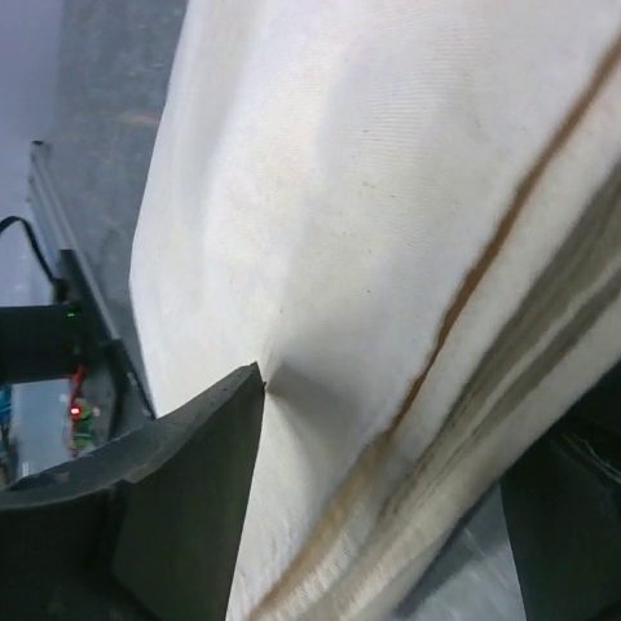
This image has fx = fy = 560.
Operator: Looking at the gripper, is the cloth at (463, 177) off to its left or its right?
Robot: right
Operator: What is the remaining forward travel for the fingers to reach the cloth at (463, 177), in inches? Just the number.
Robot: 0.3
